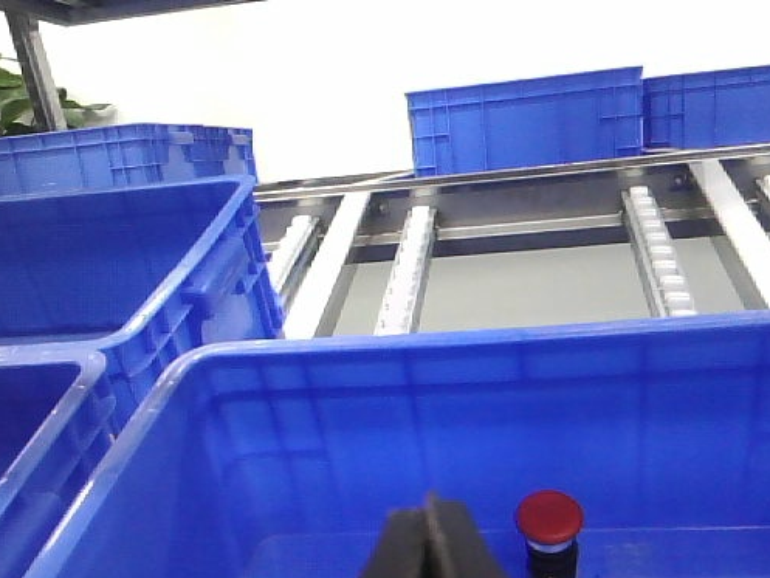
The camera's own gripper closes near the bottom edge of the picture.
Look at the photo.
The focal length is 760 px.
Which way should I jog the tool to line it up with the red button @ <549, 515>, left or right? Right, I think.
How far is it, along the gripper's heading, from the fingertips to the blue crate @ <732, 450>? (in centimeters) About 32.5 cm along the axis.
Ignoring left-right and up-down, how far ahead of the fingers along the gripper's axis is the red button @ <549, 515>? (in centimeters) 28.2 cm or so.
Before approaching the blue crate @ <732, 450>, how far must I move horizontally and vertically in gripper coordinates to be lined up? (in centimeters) You'd move 19.1 cm to the right and 15.0 cm down.
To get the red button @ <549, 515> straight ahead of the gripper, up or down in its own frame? In the end effector's frame, pointing straight at the red button @ <549, 515> requires the gripper to move down.
